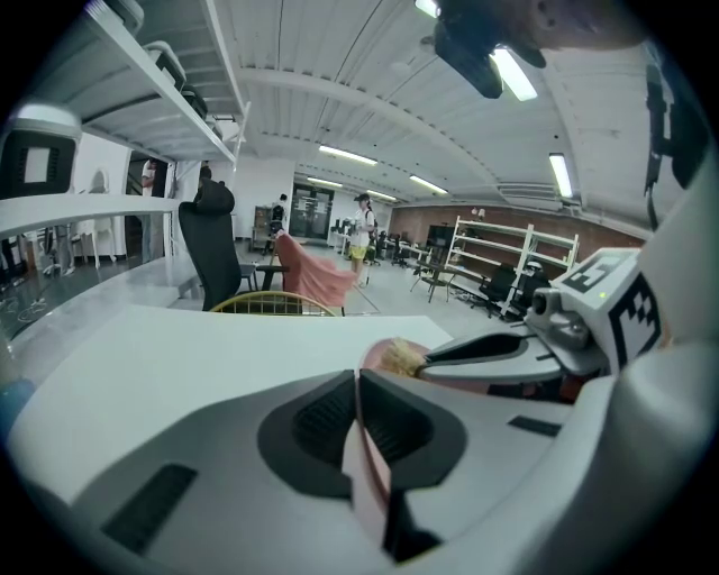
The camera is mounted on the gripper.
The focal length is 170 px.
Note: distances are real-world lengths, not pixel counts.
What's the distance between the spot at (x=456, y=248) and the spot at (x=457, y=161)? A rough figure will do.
~245 centimeters
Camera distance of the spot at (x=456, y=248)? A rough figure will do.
~450 centimeters
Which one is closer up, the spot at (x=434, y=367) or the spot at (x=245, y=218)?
the spot at (x=434, y=367)
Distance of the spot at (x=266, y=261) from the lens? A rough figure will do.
~344 centimeters
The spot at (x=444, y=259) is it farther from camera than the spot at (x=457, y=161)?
yes
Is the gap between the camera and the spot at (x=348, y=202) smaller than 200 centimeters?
no
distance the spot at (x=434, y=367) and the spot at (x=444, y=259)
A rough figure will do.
~546 centimeters
